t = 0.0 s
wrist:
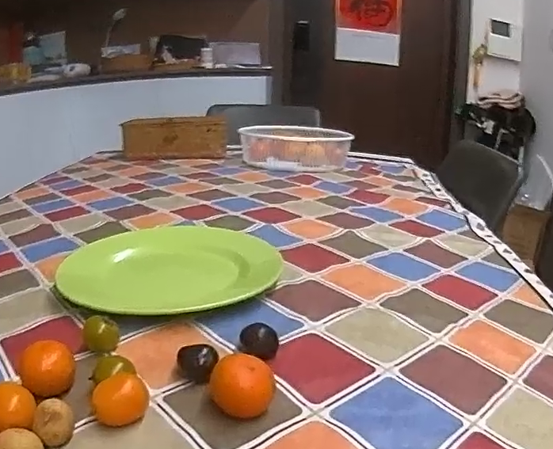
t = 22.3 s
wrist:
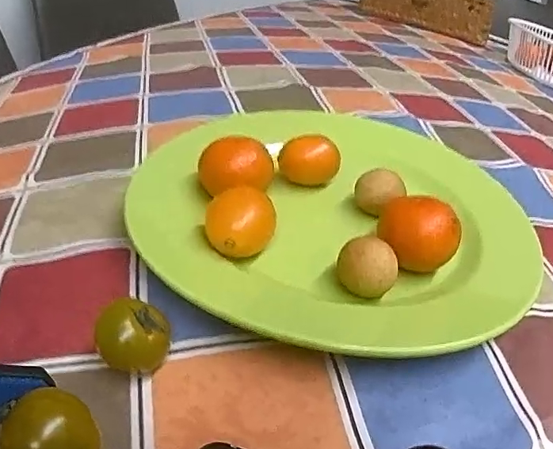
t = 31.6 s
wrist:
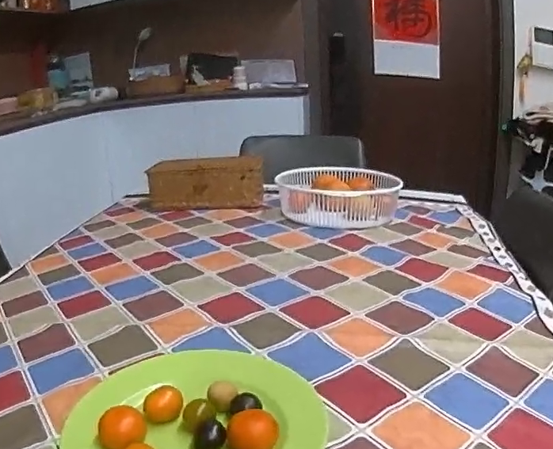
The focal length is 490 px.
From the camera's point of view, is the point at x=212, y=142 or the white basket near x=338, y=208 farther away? The point at x=212, y=142
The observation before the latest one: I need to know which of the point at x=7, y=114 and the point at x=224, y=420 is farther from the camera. The point at x=7, y=114
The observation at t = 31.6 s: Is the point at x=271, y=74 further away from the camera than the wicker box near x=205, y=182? Yes
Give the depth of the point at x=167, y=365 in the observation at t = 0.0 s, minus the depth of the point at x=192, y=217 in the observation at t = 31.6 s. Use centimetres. -70.2cm
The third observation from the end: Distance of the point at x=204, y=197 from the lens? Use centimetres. Approximately 78.9cm
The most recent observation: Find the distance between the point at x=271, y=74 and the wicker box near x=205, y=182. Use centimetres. Approximately 129.7cm
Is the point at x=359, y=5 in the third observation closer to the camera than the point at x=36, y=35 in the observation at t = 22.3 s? No
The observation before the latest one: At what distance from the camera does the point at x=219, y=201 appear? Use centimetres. Approximately 22.0cm
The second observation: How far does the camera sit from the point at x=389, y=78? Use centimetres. Approximately 51.6cm
